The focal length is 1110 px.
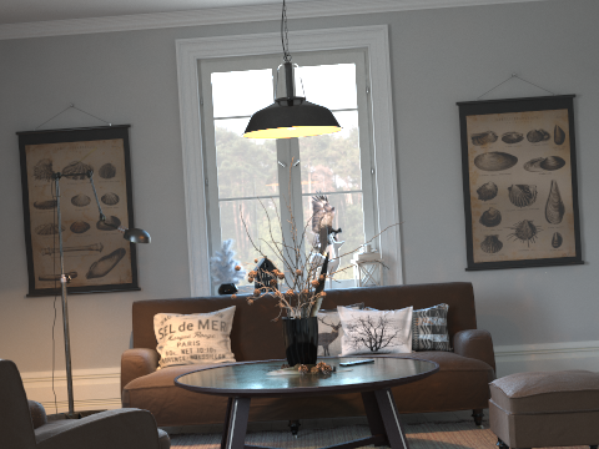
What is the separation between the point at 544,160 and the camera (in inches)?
296

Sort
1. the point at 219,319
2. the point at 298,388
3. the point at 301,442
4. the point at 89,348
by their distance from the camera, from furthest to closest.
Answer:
the point at 89,348, the point at 219,319, the point at 301,442, the point at 298,388

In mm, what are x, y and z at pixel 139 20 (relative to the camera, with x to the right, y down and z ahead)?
(-1090, -1382, 7524)

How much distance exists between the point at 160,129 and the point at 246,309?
1.48 m

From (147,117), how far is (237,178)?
741 mm

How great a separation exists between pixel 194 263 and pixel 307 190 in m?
0.92

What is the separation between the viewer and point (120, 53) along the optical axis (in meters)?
7.56

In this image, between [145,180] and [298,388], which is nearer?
[298,388]

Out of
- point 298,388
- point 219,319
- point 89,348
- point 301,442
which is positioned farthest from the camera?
point 89,348

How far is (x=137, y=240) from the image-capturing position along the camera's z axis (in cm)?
600

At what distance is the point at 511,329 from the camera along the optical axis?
24.7 feet

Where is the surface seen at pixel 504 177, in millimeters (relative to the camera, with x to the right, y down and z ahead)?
(1368, -309, 7515)

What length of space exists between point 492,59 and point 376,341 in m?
2.22

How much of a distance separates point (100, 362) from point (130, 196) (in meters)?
1.16

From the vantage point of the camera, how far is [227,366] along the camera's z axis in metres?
5.90

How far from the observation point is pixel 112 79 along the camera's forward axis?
7.56 metres

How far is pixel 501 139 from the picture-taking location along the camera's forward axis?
7.52 m

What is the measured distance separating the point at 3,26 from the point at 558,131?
3808 millimetres

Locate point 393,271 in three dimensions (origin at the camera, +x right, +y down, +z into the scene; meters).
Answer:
(0.63, 0.32, 7.52)

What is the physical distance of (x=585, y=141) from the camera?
757 centimetres

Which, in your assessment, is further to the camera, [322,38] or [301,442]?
[322,38]

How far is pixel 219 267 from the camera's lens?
747 cm

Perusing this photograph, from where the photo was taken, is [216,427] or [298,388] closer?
[298,388]
